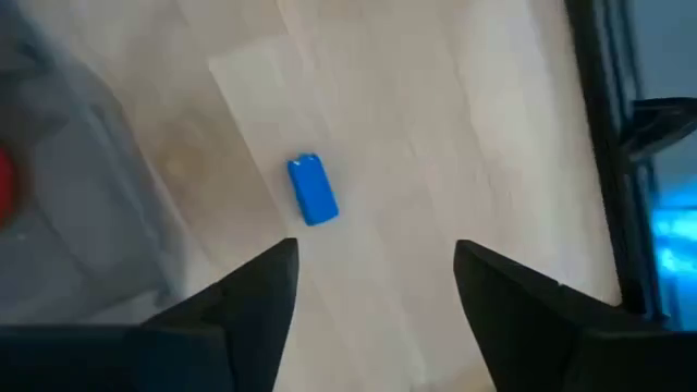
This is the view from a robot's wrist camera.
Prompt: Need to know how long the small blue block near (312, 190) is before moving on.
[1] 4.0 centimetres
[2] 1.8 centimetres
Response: 1

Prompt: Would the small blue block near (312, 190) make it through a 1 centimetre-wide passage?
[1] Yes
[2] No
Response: 2

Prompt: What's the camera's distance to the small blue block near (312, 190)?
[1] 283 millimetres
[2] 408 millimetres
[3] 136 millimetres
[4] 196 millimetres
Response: 4

